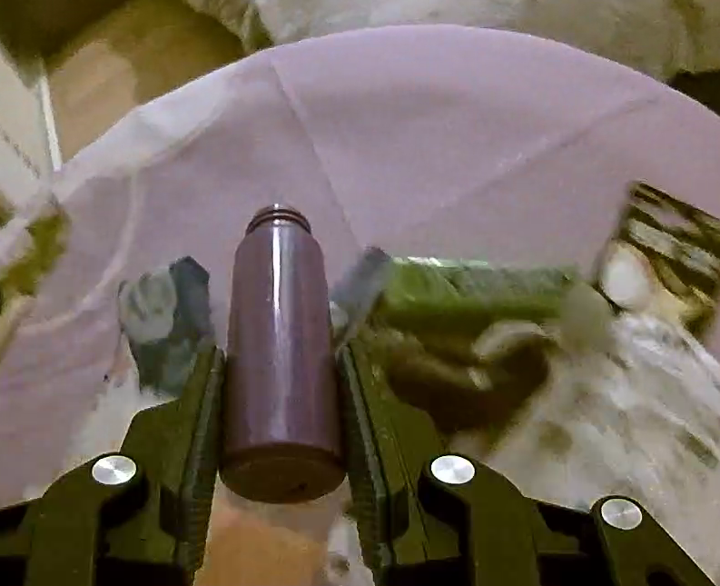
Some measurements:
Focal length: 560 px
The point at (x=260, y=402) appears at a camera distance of 10.9cm.
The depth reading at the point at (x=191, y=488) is 8.4cm.
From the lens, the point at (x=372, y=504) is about 8.5cm away.
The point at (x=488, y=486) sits 8.2cm from the camera.
